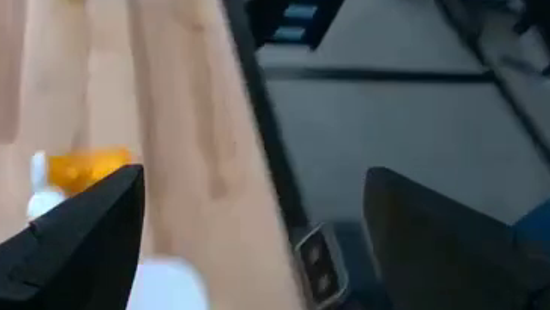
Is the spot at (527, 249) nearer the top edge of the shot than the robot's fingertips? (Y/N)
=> N
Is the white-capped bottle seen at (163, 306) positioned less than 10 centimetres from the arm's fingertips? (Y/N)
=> N
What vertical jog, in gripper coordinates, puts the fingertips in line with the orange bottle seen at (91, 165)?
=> 9.3 centimetres down
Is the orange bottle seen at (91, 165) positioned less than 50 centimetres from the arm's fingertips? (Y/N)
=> Y
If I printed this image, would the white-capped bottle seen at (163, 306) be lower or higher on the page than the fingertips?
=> lower
